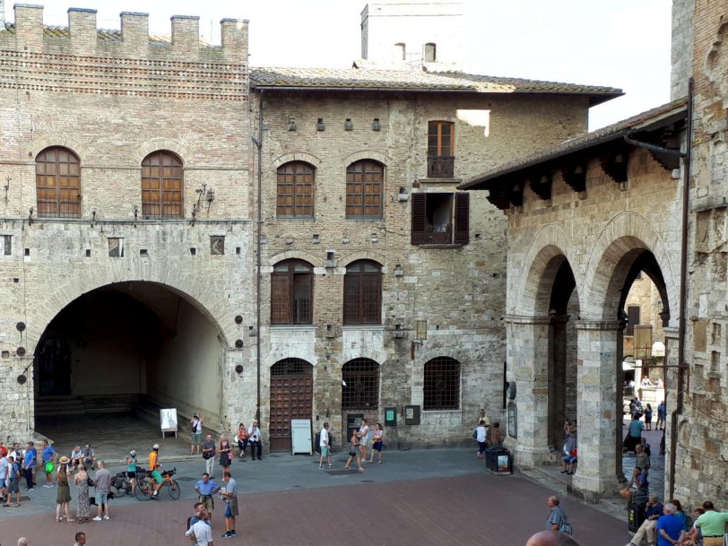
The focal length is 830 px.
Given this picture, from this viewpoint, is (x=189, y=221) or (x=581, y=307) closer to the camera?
(x=581, y=307)

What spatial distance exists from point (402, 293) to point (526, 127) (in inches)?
265

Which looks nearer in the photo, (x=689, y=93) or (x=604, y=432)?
(x=689, y=93)

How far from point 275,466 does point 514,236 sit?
962cm

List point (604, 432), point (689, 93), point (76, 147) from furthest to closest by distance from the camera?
point (76, 147), point (604, 432), point (689, 93)

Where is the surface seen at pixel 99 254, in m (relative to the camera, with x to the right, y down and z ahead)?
(-7.74, -0.55, 24.12)

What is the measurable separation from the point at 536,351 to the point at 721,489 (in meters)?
8.32

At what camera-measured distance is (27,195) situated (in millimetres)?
23402

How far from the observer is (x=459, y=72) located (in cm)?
3007

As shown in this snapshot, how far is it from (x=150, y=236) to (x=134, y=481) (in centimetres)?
742

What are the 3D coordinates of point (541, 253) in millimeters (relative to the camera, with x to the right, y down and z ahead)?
(4787, -532, 22632)

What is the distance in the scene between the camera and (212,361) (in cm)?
2689

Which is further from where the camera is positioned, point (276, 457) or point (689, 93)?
point (276, 457)

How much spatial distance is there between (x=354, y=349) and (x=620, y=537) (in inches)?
443

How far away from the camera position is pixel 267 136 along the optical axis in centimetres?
2554

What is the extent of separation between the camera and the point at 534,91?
86.6ft

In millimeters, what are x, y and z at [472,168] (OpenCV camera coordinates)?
(3461, -3366, 26885)

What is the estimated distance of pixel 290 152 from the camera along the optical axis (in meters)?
25.7

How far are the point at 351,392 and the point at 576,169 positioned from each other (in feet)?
35.1

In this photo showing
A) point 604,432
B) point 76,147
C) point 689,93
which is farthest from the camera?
point 76,147

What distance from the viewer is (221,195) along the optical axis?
25178 millimetres

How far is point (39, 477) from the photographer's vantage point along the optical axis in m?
22.6

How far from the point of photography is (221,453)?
22.7 metres
